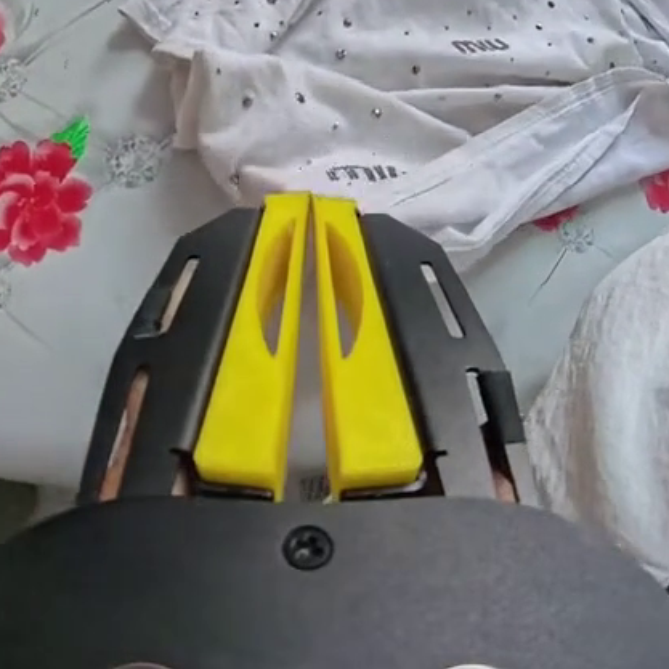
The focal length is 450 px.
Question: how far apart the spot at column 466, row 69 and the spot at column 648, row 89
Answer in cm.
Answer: My estimate is 27.0 centimetres.

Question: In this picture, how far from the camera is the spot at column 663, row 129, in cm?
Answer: Its depth is about 42.6 centimetres.

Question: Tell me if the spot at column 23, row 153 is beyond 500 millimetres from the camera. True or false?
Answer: false

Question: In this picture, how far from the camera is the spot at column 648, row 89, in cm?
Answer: The depth is 41.8 centimetres.

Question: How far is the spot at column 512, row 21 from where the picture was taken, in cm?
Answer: The camera is 37.8 centimetres from the spot at column 512, row 21.

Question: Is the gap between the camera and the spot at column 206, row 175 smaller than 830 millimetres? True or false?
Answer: true

